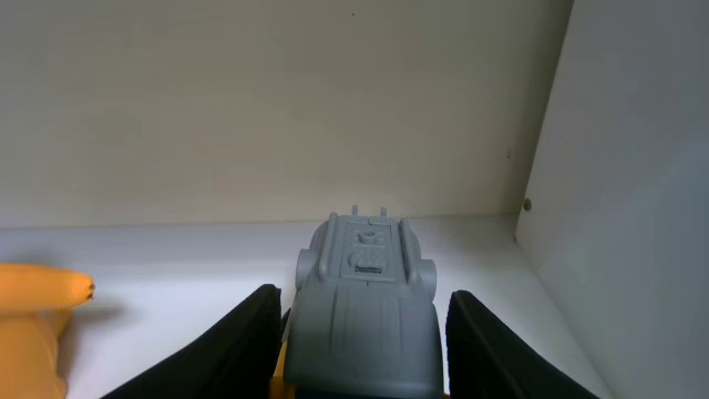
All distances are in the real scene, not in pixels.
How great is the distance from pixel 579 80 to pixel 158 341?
25.2 cm

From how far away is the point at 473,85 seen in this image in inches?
8.82

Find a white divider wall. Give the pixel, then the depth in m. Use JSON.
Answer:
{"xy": [632, 200], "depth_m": 0.143}

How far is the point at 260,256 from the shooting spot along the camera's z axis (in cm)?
24.6

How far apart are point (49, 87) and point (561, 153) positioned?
307 mm

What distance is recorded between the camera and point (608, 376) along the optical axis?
0.159 meters

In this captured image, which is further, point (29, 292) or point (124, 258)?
point (124, 258)

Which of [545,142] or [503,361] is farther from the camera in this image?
[545,142]

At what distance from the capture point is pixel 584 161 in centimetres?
17.2

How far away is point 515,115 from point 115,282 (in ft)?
0.922

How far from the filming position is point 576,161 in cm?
17.8

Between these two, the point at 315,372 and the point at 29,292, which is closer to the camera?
the point at 315,372

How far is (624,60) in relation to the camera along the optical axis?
5.71 inches

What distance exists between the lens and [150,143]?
0.798 ft

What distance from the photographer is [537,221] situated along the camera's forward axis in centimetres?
21.7

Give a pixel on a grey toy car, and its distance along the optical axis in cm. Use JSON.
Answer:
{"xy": [360, 294], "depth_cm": 9.0}

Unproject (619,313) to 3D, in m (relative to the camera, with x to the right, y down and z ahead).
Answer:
(0.116, 0.048, 0.151)

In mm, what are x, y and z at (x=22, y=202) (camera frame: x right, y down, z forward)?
(-243, 1, 267)

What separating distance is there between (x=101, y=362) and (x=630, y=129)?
10.44 inches
